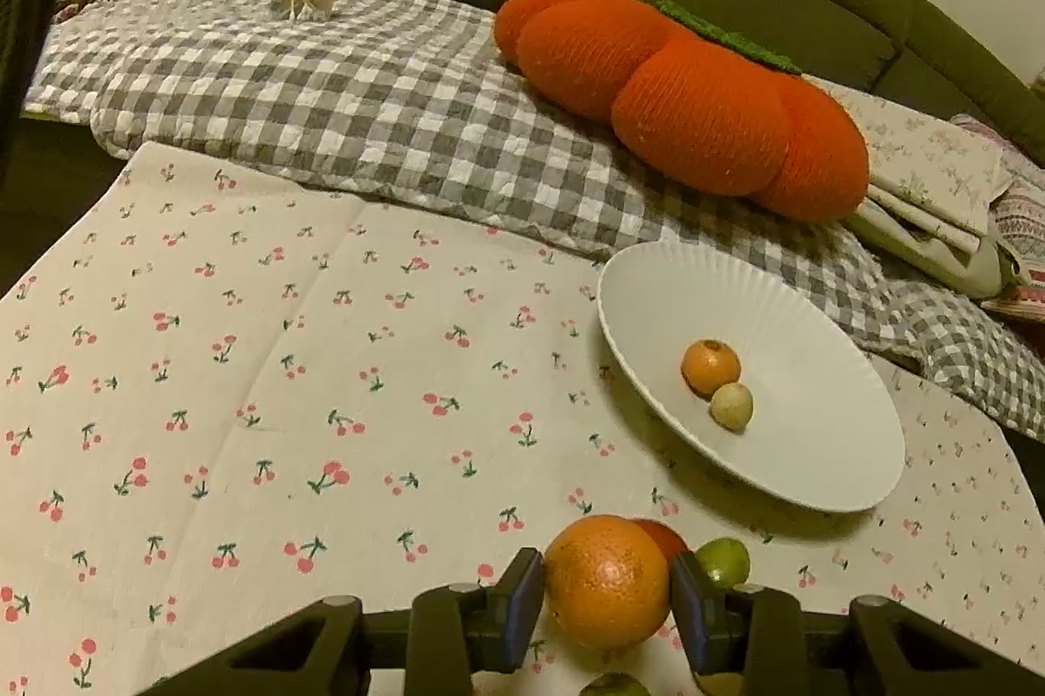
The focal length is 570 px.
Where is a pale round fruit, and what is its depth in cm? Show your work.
Location: (731, 406)
Opposite edges: (722, 427), (743, 384)
Size in the image = sqrt((743 - 722)^2 + (427 - 384)^2) = 48 px
Actual size ≈ 2.6 cm
Depth = focal length * actual size / size in the image = 570 * 2.6 / 48 = 30.9 cm
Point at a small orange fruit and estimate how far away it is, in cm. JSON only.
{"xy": [709, 367], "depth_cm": 32.0}
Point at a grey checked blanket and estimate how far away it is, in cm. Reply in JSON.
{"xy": [345, 104], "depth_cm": 31.3}
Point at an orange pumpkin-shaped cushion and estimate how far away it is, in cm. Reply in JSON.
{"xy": [693, 94], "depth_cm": 33.6}
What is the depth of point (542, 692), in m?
0.190
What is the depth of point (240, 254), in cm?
26.3
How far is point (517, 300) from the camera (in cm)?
32.0
